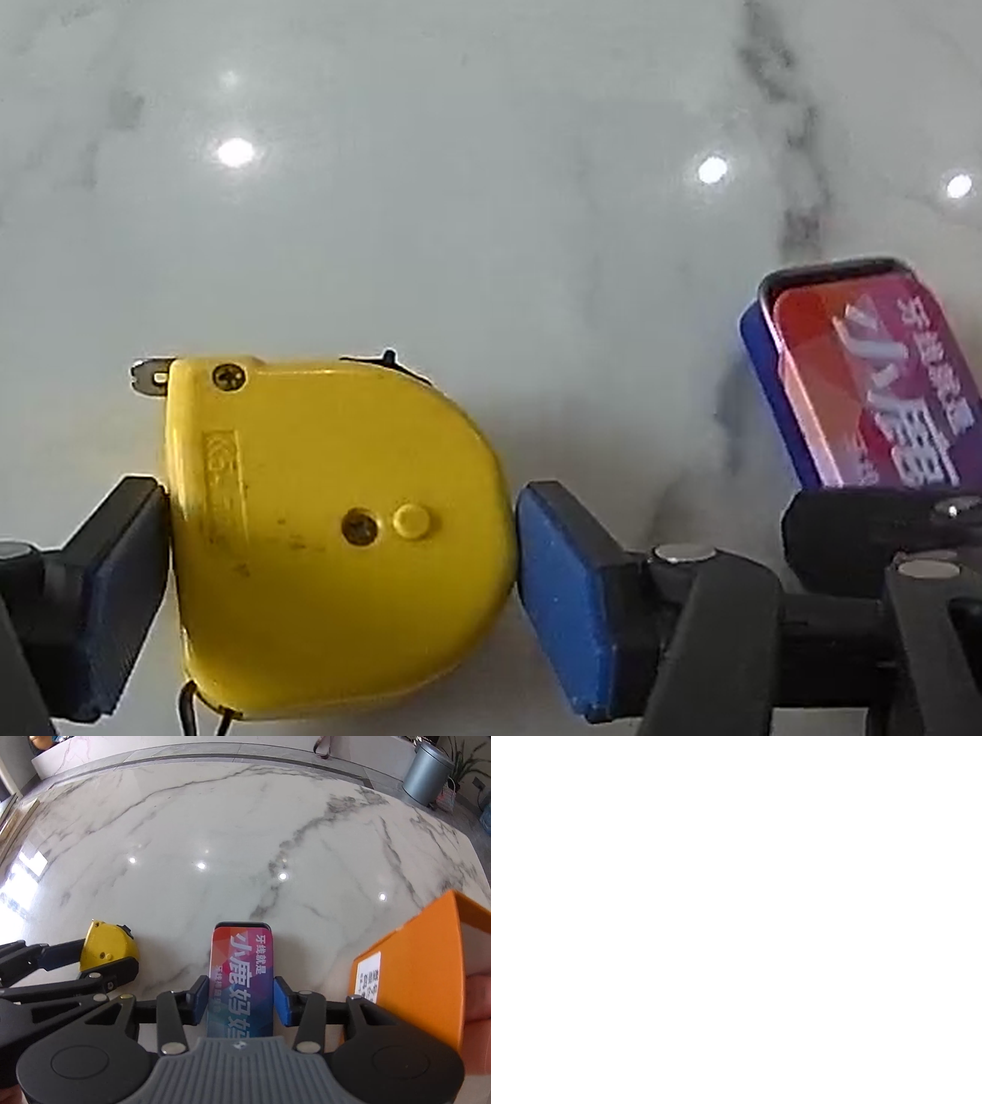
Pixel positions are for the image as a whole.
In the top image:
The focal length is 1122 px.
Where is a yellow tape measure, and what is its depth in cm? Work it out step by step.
Location: (335, 545)
Edges: (312, 359), (357, 711)
Span in pixels = sqrt((357 - 312)^2 + (711 - 359)^2) = 355 px
Real span ≈ 5.0 cm
Depth = focal length * real span / span in pixels = 1122 * 5.0 / 355 = 15.8 cm
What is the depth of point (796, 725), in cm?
16.7
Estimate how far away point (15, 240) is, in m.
0.19
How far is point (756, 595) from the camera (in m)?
0.09
